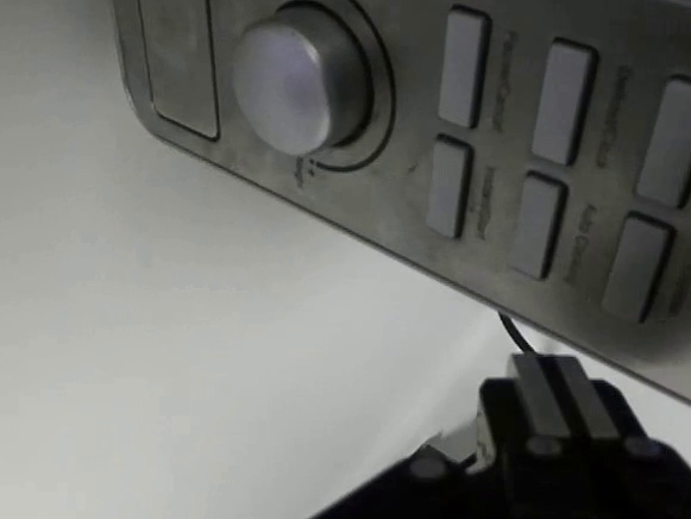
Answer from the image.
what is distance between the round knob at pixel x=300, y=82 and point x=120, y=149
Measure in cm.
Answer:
10.9
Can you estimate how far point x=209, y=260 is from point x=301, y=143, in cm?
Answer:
15.0
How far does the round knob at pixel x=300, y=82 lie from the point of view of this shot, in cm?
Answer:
18.8
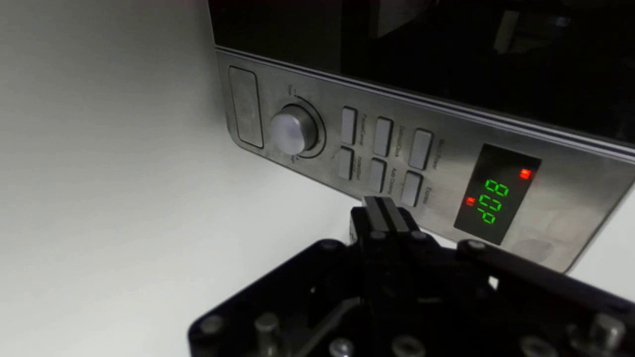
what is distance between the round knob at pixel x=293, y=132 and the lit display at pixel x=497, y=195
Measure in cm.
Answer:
11.9
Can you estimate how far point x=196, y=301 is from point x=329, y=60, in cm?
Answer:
27.8
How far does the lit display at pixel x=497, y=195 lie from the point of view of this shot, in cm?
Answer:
17.4
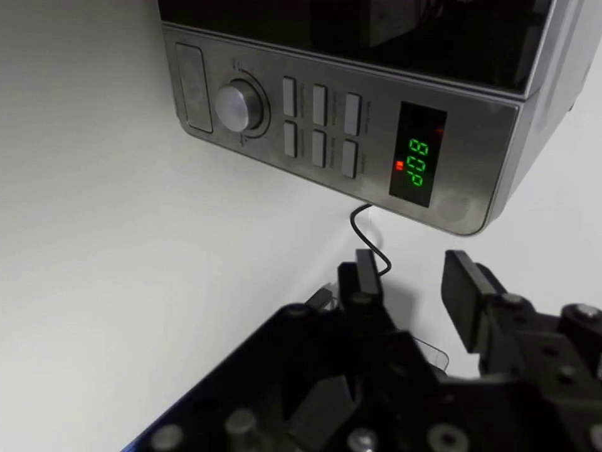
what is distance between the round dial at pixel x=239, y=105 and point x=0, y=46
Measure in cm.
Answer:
12.6
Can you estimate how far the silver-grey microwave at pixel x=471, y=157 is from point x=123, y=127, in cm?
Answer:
24.0
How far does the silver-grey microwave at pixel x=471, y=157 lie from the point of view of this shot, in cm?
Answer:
20.8
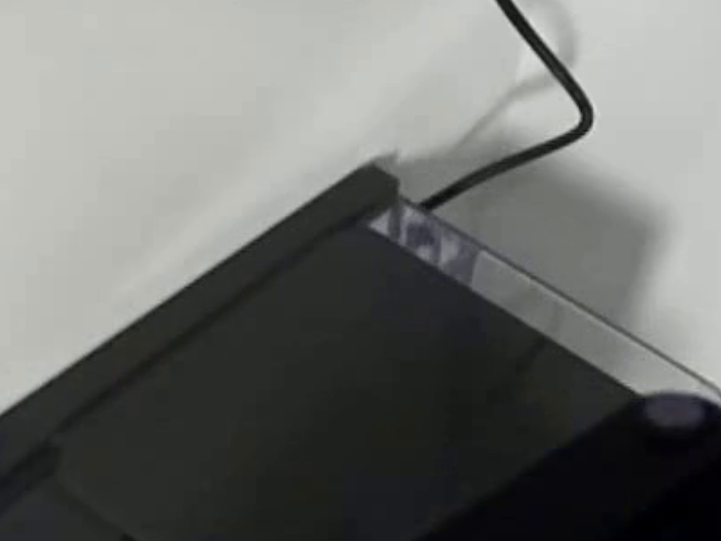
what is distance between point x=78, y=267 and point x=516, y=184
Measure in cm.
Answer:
37.0
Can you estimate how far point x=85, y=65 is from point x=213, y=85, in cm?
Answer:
7.8
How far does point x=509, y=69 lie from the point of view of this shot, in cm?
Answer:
77.7
